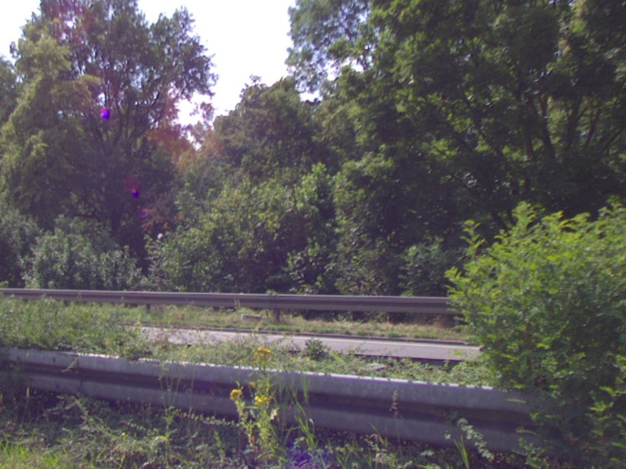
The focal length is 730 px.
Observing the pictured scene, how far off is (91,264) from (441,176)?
42.0 ft

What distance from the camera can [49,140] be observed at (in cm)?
3181

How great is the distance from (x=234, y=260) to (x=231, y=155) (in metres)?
33.0

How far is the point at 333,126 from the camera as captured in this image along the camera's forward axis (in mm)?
42799

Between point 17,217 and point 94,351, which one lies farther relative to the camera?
point 17,217

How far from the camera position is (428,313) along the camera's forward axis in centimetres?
1517

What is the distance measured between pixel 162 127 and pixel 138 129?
6.17 m

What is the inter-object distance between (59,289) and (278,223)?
8517 millimetres

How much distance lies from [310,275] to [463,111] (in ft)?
19.5

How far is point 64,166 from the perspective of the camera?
31.7 m

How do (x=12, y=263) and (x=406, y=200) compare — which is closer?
(x=406, y=200)

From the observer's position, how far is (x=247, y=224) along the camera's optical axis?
2285cm

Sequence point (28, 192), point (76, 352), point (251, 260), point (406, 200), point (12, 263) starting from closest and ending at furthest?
point (76, 352)
point (406, 200)
point (251, 260)
point (12, 263)
point (28, 192)

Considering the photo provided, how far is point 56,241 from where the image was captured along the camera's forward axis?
25968mm

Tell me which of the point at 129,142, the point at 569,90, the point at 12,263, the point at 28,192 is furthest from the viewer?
the point at 129,142

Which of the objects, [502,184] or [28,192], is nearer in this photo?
[502,184]

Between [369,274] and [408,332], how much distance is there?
15.4 feet

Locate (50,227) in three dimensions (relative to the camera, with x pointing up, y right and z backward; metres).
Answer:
(0.36, -11.93, -32.12)

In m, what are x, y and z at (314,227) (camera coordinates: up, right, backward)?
(0.20, -0.03, -21.27)

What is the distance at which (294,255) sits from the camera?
21.2 meters

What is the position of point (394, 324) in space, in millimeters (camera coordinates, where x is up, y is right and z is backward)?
(-2034, 1841, -17742)

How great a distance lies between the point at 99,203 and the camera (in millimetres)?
42119

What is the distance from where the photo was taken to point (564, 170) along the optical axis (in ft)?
54.9
